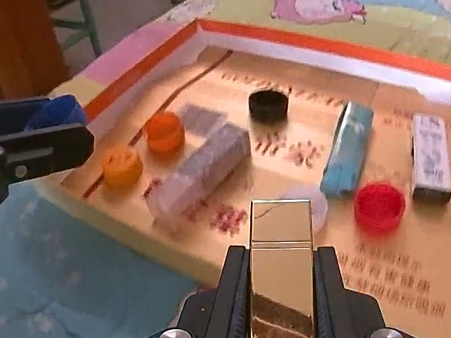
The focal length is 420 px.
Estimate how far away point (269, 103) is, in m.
0.32
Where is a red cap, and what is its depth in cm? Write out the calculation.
Pixel: (377, 204)
Edge pixels: (379, 182), (379, 235)
Apparent size = 235 - 182 = 53 px
Actual size ≈ 3.2 cm
Distance from the camera = focal length * actual size / apparent size = 420 * 3.2 / 53 = 25.4 cm
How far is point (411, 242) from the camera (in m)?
0.23
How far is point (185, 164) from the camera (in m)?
0.26
